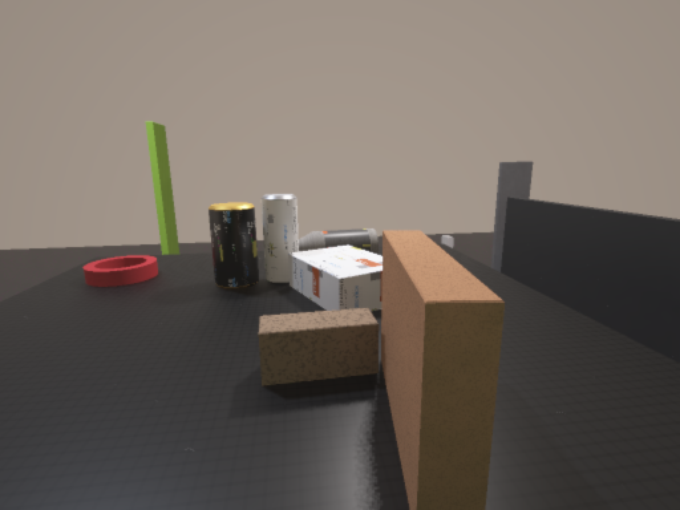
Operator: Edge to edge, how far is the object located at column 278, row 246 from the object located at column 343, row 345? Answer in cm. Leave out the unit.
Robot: 23.0
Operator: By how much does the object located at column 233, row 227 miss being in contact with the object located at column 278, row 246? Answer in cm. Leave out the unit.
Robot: 1.0
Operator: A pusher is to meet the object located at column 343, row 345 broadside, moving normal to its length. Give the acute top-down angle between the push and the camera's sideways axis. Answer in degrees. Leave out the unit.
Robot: 80
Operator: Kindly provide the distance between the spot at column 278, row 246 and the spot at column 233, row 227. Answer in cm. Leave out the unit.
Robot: 6.9
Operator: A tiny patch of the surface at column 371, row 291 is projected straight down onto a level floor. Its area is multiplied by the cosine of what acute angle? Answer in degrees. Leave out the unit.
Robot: 90
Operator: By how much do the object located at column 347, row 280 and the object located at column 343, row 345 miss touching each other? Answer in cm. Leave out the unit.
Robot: 8.5
